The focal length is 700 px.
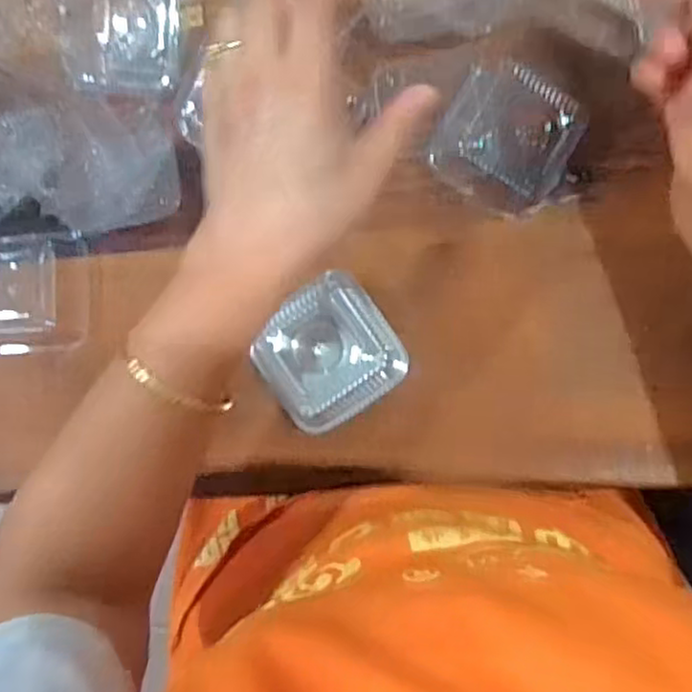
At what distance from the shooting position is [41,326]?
1.627 feet

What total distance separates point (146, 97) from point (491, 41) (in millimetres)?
232

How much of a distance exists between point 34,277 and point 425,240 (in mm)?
276

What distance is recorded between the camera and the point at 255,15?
323 mm

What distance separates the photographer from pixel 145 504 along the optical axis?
0.351 meters

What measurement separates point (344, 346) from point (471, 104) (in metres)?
0.169

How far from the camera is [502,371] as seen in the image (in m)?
0.464

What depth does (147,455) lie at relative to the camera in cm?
34.9

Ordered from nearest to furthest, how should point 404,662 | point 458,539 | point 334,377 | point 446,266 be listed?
point 404,662, point 458,539, point 334,377, point 446,266

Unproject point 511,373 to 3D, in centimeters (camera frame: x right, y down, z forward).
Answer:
(10.9, 1.8, 46.3)

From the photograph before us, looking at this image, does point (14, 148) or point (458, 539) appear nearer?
point (458, 539)

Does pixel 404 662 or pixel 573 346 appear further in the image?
pixel 573 346

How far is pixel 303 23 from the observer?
321mm

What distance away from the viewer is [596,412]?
1.477ft

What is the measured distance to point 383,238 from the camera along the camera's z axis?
1.514 feet

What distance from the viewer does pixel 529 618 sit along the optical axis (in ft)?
0.819

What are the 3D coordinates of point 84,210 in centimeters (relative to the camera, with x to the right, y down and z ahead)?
(-18.5, -9.6, 48.9)

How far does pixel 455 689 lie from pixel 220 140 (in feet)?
0.837

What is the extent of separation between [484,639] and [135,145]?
39.1cm

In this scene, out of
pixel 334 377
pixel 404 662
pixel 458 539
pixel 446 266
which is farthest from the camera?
pixel 446 266

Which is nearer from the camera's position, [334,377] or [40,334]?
[334,377]

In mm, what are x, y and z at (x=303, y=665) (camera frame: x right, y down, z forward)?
(-14, 108, 234)

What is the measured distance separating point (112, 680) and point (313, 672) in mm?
96
